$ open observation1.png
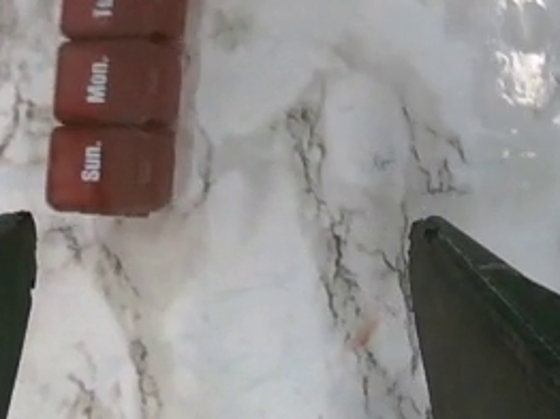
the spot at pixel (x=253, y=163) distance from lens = 26.7 centimeters
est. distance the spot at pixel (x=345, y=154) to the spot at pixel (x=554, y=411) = 17.4 centimeters
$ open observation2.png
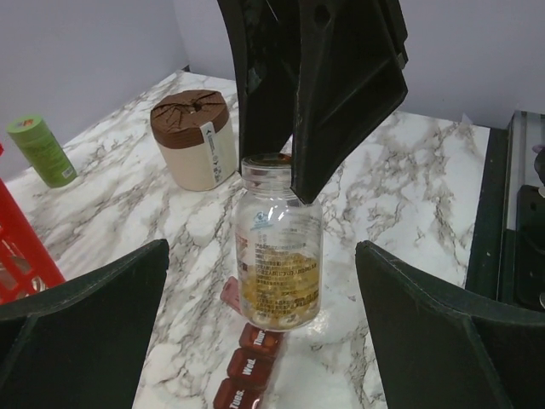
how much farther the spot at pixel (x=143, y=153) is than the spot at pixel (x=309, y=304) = 41.4 centimeters
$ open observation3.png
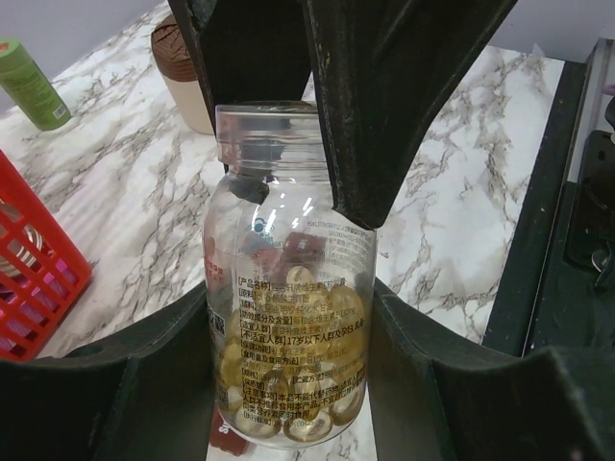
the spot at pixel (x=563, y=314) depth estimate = 33.5 centimeters
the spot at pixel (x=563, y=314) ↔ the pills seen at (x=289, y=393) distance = 33.2 centimeters
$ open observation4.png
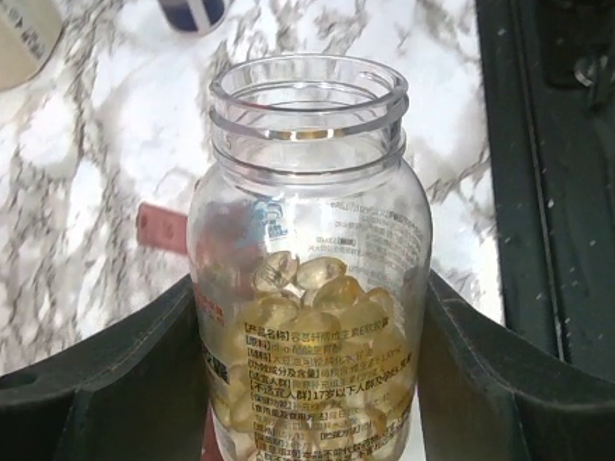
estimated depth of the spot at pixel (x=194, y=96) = 43.2 centimeters
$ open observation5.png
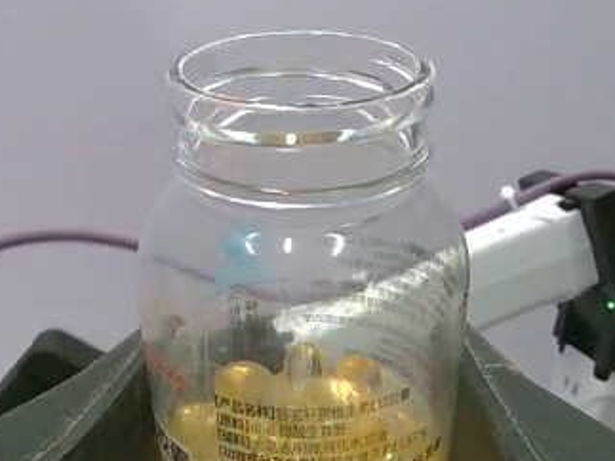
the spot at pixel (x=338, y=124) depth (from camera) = 9.5 centimeters
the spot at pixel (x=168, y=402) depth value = 11.1 centimeters
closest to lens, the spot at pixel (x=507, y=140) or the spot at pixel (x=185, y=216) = the spot at pixel (x=185, y=216)
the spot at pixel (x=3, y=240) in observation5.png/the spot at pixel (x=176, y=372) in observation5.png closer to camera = the spot at pixel (x=176, y=372) in observation5.png
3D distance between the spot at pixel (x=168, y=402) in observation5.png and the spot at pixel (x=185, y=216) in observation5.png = 2.8 centimeters
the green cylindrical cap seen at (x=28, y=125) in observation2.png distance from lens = 48.0 centimeters
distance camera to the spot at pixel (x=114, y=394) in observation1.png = 28.8 centimeters
